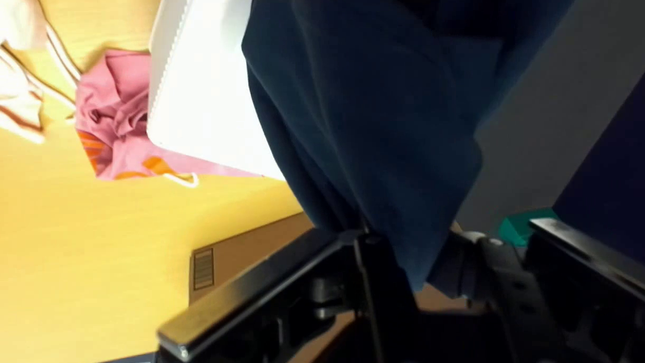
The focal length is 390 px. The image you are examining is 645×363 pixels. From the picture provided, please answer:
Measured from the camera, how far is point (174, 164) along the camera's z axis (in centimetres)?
46.7

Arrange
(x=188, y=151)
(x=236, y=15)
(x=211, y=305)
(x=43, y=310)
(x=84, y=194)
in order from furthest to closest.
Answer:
1. (x=43, y=310)
2. (x=84, y=194)
3. (x=188, y=151)
4. (x=236, y=15)
5. (x=211, y=305)

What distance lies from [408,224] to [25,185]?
59.0 centimetres

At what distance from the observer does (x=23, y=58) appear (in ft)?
1.369

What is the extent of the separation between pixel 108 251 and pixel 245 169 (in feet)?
1.420

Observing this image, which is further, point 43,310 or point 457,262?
point 43,310

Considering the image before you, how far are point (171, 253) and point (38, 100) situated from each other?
0.338 m

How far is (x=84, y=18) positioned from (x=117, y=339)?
0.744 metres

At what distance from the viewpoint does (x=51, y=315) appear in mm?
760

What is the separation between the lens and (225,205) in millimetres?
640

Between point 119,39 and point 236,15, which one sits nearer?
point 236,15

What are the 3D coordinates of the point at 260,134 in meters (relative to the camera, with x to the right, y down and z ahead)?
(-0.055, -0.041, 0.342)

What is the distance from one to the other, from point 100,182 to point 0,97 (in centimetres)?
15.9

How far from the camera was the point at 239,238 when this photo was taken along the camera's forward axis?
0.693 m

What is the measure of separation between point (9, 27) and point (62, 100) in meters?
0.100

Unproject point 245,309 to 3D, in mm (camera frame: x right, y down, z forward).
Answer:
(-19, 31, 93)

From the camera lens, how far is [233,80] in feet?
0.990

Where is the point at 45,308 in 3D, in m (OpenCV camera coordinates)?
(-0.530, 0.244, 0.739)

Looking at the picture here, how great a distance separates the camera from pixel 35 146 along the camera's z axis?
492mm

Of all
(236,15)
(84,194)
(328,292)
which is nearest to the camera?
(328,292)

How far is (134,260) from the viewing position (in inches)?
27.10

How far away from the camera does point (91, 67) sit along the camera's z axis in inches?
17.22

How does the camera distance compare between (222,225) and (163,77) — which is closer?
(163,77)
